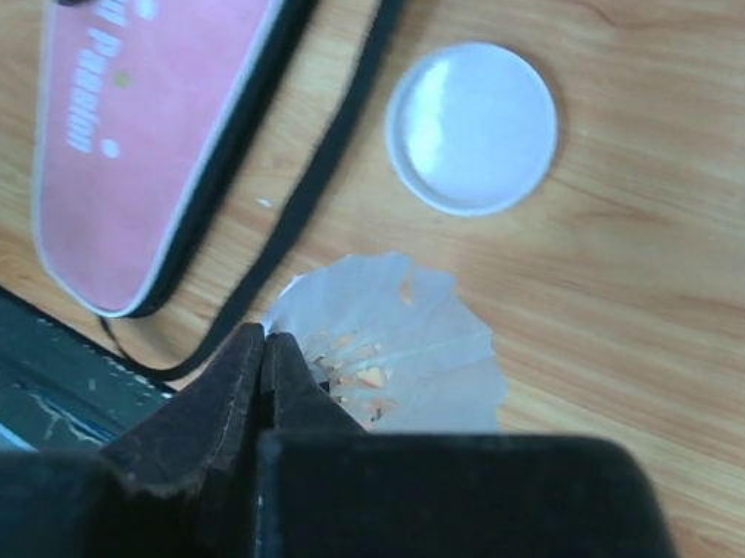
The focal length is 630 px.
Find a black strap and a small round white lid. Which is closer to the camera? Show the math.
Black strap: pixel (303, 200), depth: about 29.6 cm
Small round white lid: pixel (472, 107), depth: about 24.6 cm
Depths: 24.6 < 29.6
Answer: small round white lid
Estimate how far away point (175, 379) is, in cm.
37.2
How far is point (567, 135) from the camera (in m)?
0.23
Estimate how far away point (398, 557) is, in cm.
3.1
